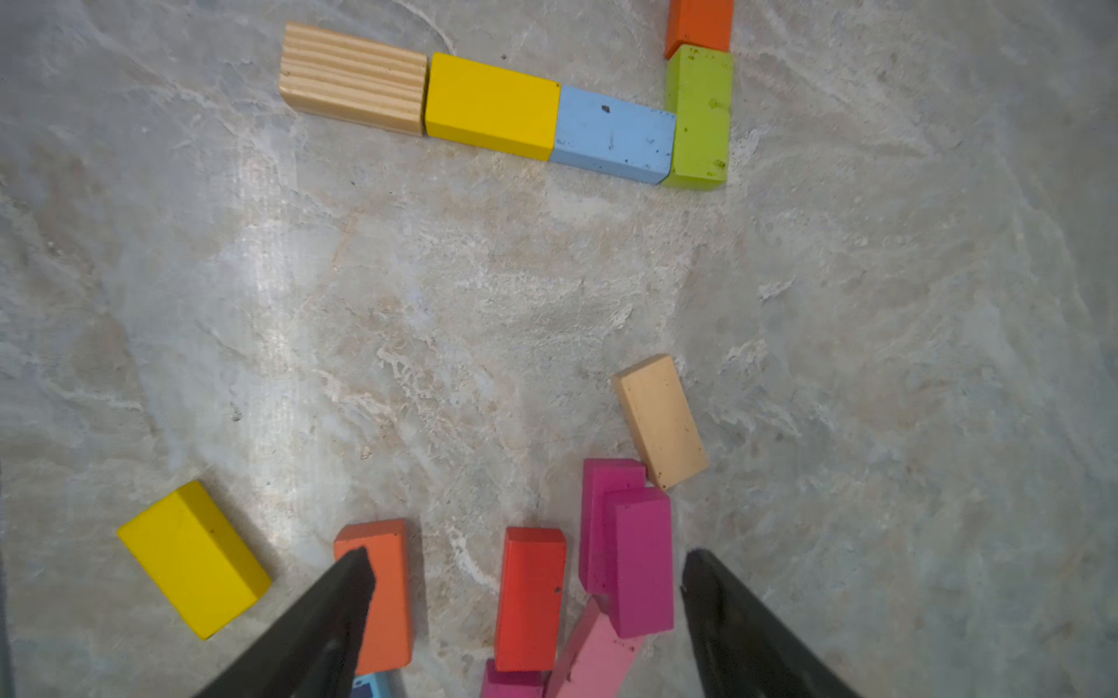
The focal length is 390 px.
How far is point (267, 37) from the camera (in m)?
0.179
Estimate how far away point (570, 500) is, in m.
0.210
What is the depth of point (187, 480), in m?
0.179
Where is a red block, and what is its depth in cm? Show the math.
Position in the image: (531, 603)
Endpoints: (499, 597), (561, 603)
Size in the image = √((561 − 499)² + (603 − 597)²) = 62 px
Real size ≈ 3.1 cm
Distance = focal length × real size / size in the image = 390 × 3.1 / 62 = 19.5 cm
